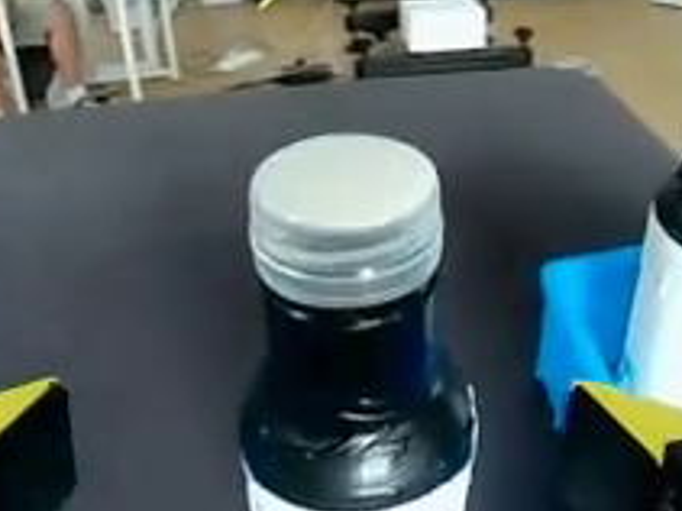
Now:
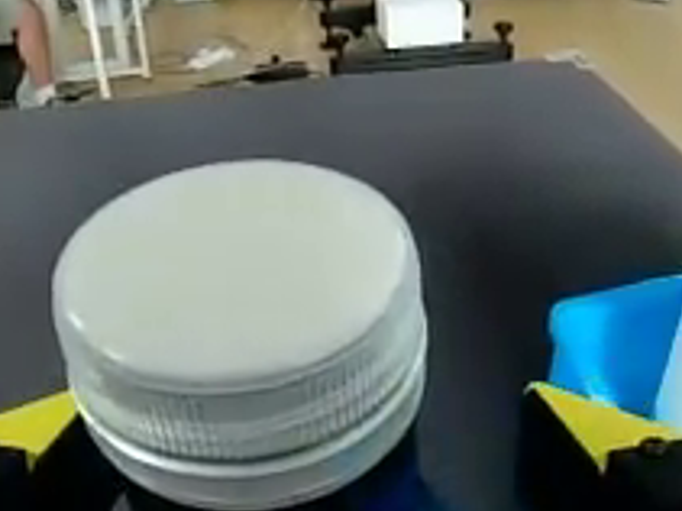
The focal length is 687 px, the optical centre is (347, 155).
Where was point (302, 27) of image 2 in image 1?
[327, 30]
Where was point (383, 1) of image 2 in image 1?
[406, 6]
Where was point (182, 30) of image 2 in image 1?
[211, 33]
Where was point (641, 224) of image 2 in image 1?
[633, 213]
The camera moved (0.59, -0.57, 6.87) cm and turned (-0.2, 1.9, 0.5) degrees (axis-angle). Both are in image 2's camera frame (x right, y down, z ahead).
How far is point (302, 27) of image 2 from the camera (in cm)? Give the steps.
Match in image 1: (327, 30)
Lens distortion: small
Without the rotation = (327, 30) rotated by (0.2, -1.9, -0.5) degrees = (303, 28)
Shift in x = 303 − 302 = 1 px, too small to triangulate
Estimated depth ≈ 329.5 cm
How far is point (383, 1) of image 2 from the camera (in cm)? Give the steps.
Match in image 1: (406, 6)
Lens distortion: small
Without the rotation = (406, 6) rotated by (0.2, -1.9, -0.5) degrees = (382, 3)
Shift in y = 3 − 1 = 2 px, too small to triangulate
Estimated depth ≈ 246.6 cm
